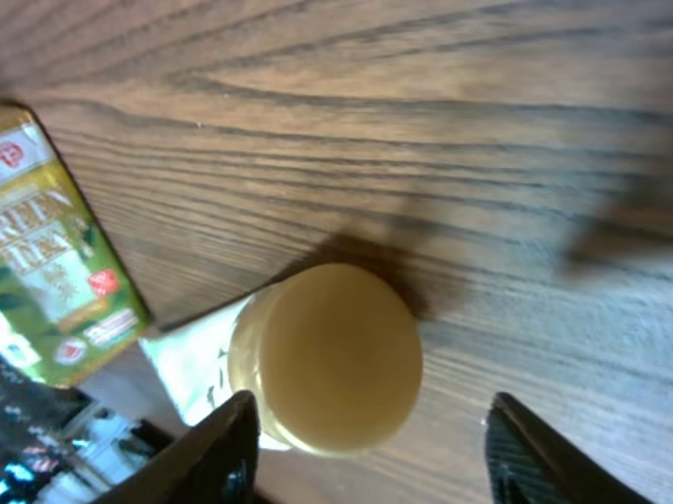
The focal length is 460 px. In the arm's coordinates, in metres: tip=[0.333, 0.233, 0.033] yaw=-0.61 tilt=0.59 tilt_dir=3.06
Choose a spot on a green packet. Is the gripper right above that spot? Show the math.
Green packet: at (30, 266)
Where the gripper would land: (449, 290)
Error right in the picture ≈ -0.187 m
Error up in the picture ≈ -0.053 m (as if seen from straight overhead; perspective puts the point's pixel above the landing spot)
Picture right, in the arm's axes = (cos(yaw), sin(yaw)) = (cos(-0.61), sin(-0.61)) = (0.820, -0.573)
Picture up, in the arm's axes = (-sin(yaw), cos(yaw)) = (0.573, 0.820)
Move = error right × picture right + error up × picture up = -0.187 × (0.820, -0.573) + (-0.053) × (0.573, 0.820) = (-0.184, 0.064) m
New position = tip + move = (0.333, 0.233) + (-0.184, 0.064) = (0.149, 0.297) m
Length of the move = √((-0.184)² + 0.064²) = 0.195 m
Lined up (within 0.02 m)? 0.195 ≥ 0.02, so no
